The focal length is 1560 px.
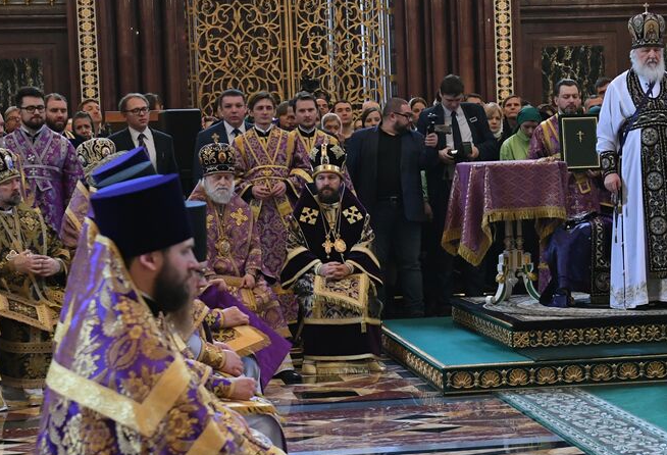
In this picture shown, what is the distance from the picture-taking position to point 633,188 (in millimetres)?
9671

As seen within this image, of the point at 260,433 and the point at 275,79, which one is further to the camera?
the point at 275,79

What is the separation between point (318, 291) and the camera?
32.9ft

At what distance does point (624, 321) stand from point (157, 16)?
10354 mm

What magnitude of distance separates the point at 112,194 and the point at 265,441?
0.92 meters

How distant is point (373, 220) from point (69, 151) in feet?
8.41

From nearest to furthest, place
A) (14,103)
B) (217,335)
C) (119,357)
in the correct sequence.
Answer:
(119,357)
(217,335)
(14,103)

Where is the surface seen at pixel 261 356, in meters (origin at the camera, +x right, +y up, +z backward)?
(-0.32, -0.59, -7.14)

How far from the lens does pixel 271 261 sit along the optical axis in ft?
32.9

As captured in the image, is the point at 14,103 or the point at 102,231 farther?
the point at 14,103

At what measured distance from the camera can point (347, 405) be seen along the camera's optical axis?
343 inches

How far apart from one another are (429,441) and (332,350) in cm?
268

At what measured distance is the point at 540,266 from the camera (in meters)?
11.5

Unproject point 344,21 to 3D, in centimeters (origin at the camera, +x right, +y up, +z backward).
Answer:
(13, 241, -1846)

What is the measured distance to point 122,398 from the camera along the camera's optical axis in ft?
11.7

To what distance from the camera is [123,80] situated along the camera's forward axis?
18.2 m

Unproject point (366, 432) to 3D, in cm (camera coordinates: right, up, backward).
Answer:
(17, -102, -780)

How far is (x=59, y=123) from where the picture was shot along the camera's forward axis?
11429 mm

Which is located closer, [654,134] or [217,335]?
[217,335]

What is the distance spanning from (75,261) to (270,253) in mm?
6177

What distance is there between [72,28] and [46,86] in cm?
73

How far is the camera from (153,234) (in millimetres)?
3677

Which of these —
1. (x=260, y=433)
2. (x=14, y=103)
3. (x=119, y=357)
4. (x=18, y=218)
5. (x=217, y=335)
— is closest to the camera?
(x=119, y=357)
